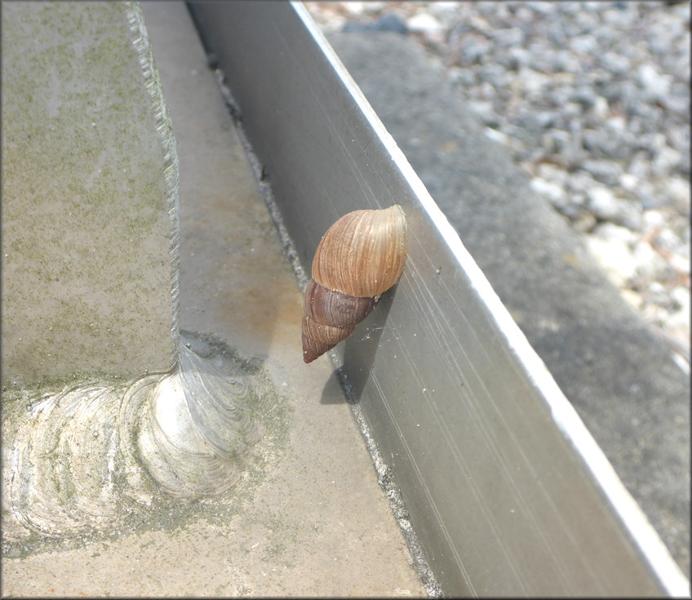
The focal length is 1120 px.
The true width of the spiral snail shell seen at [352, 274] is 0.8 cm.
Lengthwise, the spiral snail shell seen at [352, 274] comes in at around 2.0 cm.
